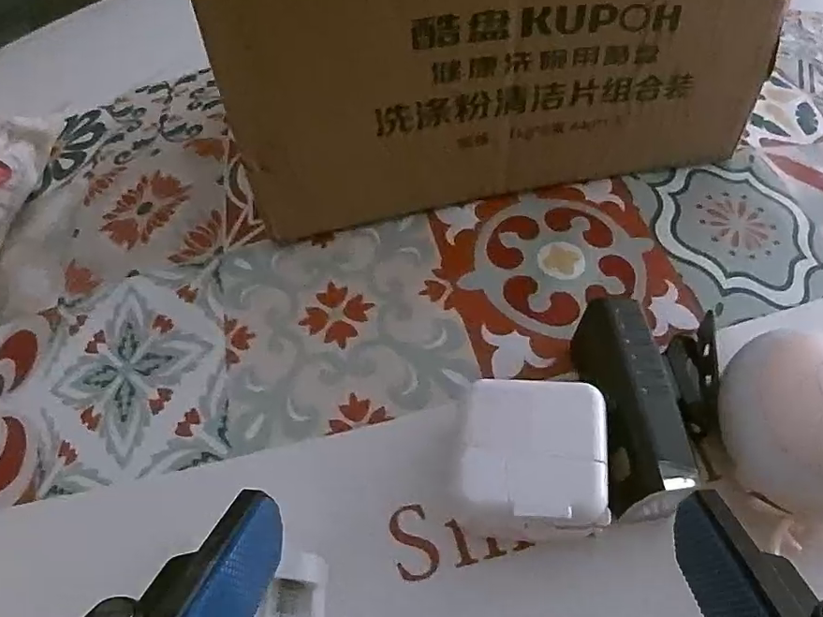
Tell which is farther away: the object at (494, 54) or the round pink night light at (808, 448).
object at (494, 54)

How far should the jaws open to grab the white charger block at (532, 457) in centimetres? Digits only.
4.2

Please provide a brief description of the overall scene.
A printed brown carton stands on a surface covered with a colourful, tile-patterned design. In front of it are a white cube-shaped object, a black object and a pale rounded object, close together. Parts of a gripper with dark and blue fingers appear along the lower edge.

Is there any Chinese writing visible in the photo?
Yes, there is.

What's the spatial distance between the white charger block at (532, 457) and the round pink night light at (808, 448) in centimetres? Digits only.
8.7

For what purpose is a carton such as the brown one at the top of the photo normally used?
It is normally used for packing, storing and transporting goods.

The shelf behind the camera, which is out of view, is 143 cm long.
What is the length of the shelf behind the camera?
143 cm.

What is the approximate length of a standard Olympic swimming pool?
A standard Olympic swimming pool is 50 metres long.

